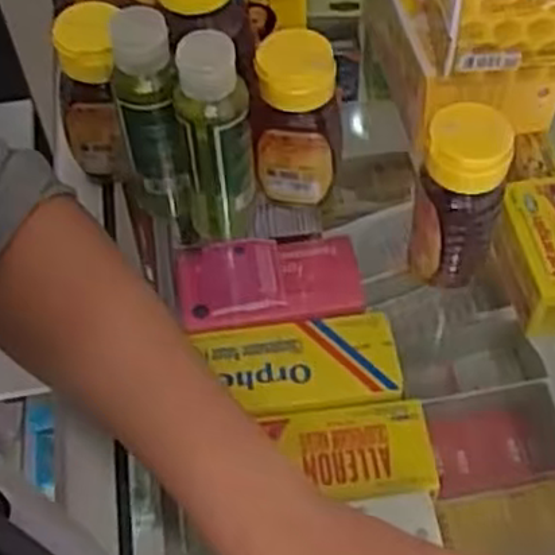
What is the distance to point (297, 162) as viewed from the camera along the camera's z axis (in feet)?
1.588

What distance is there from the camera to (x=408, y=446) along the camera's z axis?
0.610 metres

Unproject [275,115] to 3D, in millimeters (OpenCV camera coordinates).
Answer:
(-1, -82, 459)

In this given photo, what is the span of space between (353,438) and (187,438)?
0.253 meters

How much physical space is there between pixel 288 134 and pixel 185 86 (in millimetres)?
66

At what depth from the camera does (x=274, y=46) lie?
443 millimetres

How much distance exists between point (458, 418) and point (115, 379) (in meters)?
0.543

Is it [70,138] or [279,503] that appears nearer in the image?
[279,503]

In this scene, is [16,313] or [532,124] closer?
[16,313]

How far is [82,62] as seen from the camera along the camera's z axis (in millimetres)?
458

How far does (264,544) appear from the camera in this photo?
1.188 ft

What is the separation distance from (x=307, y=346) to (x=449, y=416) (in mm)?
277

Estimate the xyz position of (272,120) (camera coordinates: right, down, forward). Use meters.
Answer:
(-0.002, -0.080, 0.462)

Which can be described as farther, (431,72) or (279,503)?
(431,72)

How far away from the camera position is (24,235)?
0.424m

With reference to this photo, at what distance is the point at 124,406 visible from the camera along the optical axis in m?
0.399

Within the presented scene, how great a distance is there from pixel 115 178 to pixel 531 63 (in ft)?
0.789

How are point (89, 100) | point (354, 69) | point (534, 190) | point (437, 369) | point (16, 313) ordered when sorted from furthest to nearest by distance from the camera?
1. point (437, 369)
2. point (354, 69)
3. point (534, 190)
4. point (89, 100)
5. point (16, 313)

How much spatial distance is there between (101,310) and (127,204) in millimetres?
154

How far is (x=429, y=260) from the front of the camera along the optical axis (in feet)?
1.509

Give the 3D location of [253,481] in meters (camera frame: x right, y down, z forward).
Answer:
(-0.009, 0.082, 0.369)

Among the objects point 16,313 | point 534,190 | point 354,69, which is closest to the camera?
point 16,313

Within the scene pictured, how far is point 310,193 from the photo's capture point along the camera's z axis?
1.660ft
